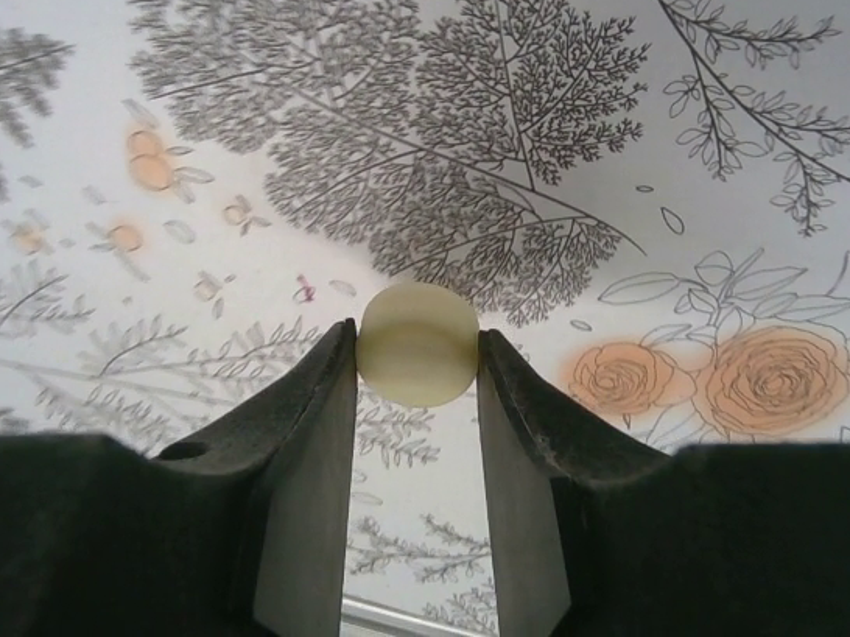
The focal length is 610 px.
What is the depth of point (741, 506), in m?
0.034
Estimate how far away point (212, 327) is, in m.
0.187
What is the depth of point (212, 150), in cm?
15.8
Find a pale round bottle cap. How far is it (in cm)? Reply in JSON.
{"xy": [417, 337], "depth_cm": 13.7}
